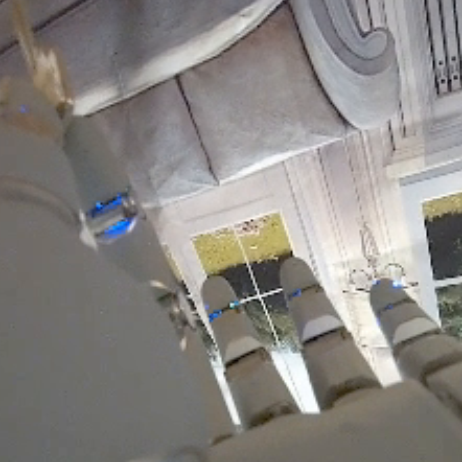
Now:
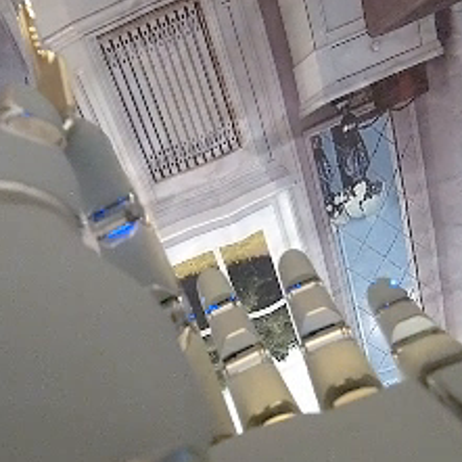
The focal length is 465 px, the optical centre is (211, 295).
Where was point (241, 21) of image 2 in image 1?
out of view
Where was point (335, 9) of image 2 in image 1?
out of view
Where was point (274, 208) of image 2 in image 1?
out of view
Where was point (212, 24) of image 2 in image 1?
out of view
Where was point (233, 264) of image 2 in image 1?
out of view
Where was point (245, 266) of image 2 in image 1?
out of view
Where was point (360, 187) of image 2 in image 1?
out of view
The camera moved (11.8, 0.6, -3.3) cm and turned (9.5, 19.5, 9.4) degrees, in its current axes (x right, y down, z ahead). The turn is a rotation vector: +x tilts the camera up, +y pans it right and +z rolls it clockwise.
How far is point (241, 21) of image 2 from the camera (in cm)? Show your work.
Match in image 1: out of view, so can't triangulate
Depth: about 61.3 cm
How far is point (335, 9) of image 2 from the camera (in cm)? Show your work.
Match in image 1: out of view, so can't triangulate
Depth: about 62.1 cm
